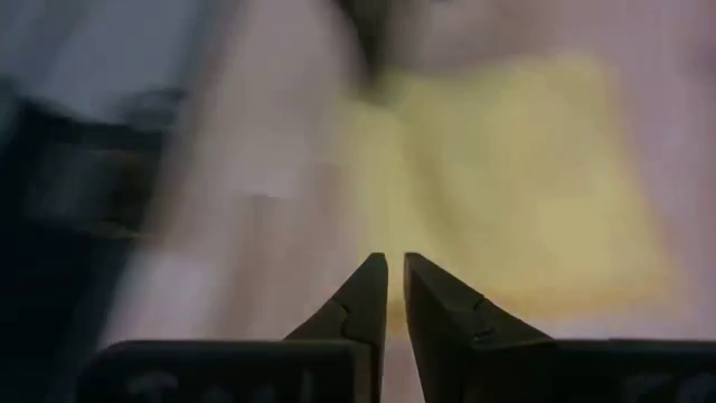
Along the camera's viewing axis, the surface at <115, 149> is 20 centimeters out.
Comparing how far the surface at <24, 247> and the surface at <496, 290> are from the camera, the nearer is the surface at <496, 290>.
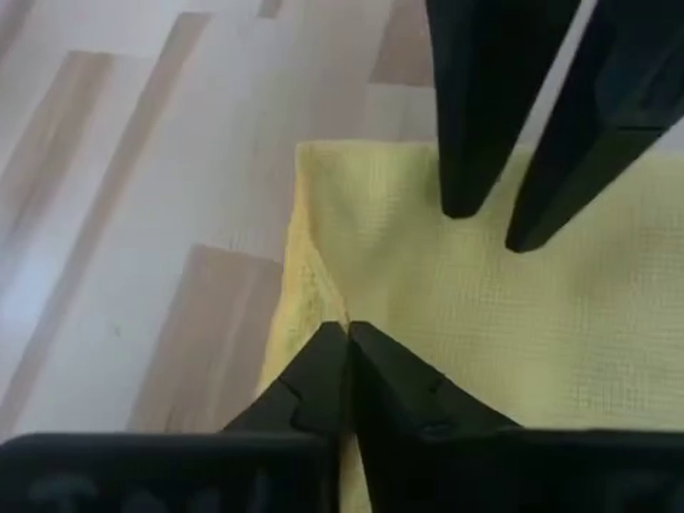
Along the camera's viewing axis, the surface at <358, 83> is 17 centimeters out.
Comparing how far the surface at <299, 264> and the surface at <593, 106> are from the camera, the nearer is the surface at <593, 106>.
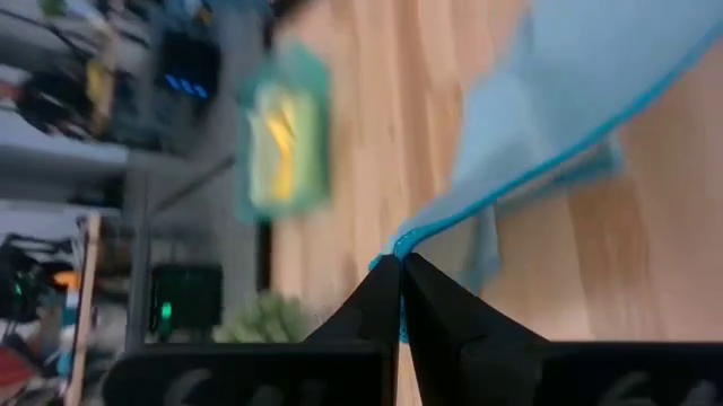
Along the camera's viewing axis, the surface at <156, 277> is 257 centimeters out.
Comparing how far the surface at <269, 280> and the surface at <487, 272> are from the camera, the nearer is the surface at <487, 272>.
